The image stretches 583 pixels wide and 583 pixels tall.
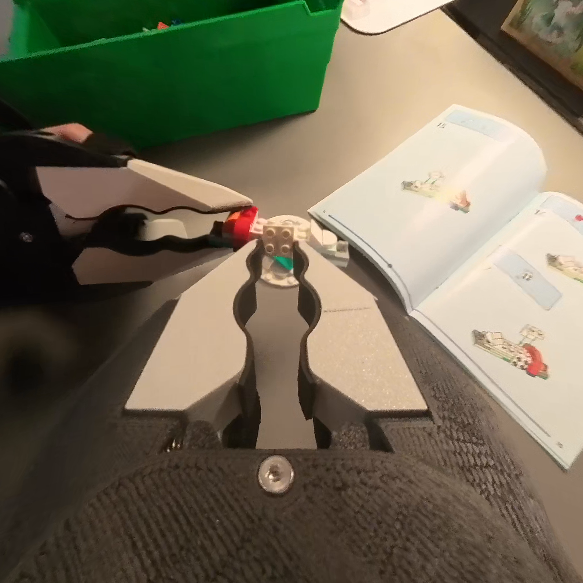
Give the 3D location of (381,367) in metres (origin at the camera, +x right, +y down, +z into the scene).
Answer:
(0.022, 0.018, 0.076)

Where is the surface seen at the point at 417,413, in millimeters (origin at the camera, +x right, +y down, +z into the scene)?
(27, 25, 67)

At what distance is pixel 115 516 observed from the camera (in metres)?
0.05

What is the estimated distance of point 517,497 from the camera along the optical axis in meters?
0.06

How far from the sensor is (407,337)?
8.4cm

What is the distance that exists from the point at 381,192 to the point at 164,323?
0.21m

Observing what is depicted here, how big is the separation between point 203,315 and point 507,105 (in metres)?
0.38

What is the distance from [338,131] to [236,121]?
10.2cm

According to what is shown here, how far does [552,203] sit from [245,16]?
0.28 metres

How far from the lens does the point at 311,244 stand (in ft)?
0.51

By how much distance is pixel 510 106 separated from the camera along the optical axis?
0.978 ft

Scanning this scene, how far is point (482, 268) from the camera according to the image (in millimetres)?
236

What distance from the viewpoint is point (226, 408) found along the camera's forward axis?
7.2cm

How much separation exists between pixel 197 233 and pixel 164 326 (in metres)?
0.18

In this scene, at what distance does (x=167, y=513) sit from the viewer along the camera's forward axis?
0.05 meters

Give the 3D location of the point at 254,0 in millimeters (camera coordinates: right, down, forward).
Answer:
(-47, -360, 333)

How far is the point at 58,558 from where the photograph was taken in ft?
0.14

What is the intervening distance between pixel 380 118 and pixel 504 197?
5.47 inches
